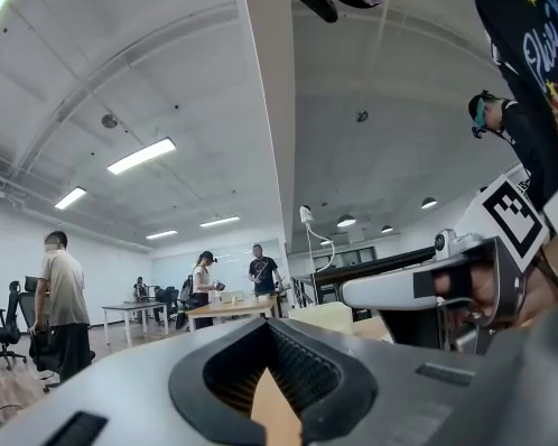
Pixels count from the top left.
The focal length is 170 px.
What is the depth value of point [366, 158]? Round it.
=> around 386 cm
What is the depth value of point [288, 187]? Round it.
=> around 225 cm
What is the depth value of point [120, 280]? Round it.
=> around 387 cm
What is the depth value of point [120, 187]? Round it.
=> around 320 cm
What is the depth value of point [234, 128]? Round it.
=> around 280 cm
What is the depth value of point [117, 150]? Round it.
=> around 230 cm
